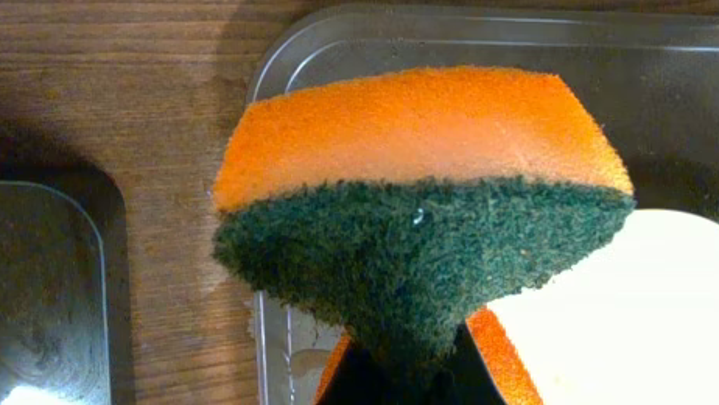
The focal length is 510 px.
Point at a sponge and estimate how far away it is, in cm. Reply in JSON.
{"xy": [424, 187], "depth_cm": 6.5}
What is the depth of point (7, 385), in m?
0.231
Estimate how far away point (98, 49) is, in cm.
20.6
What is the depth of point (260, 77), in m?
0.217
